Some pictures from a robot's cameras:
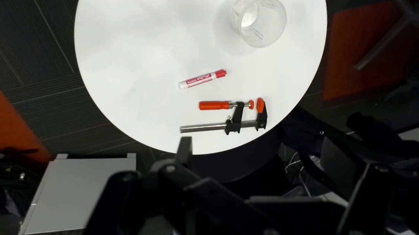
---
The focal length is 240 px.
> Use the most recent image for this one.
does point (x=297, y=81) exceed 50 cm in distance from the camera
Yes
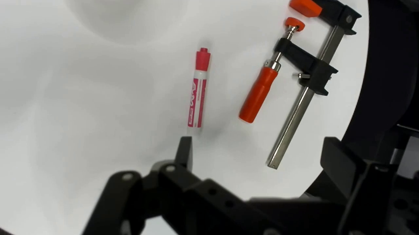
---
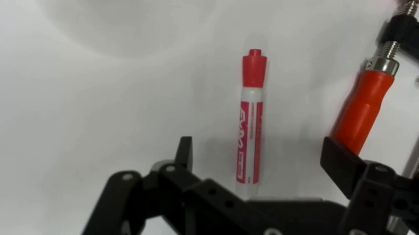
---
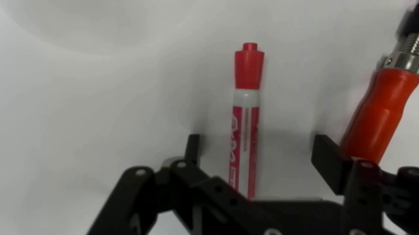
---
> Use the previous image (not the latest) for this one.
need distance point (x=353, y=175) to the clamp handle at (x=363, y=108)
About 8.6 cm
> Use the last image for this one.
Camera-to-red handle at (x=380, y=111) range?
About 15.7 cm
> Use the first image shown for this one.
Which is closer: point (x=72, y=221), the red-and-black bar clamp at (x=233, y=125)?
The red-and-black bar clamp at (x=233, y=125)
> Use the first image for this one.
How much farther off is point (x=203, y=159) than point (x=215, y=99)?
About 46.9 cm
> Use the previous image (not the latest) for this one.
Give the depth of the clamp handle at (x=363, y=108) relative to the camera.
About 18.8 cm
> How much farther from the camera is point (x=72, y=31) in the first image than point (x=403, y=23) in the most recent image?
92.4 cm
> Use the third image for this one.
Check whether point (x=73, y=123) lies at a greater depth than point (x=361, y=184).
Yes
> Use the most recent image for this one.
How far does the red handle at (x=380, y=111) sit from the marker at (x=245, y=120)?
About 8.8 cm
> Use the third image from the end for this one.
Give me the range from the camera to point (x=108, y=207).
About 8.9 cm
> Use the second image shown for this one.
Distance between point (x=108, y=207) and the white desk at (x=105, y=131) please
About 23.8 cm
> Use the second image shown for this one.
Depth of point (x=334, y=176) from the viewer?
About 14.3 cm
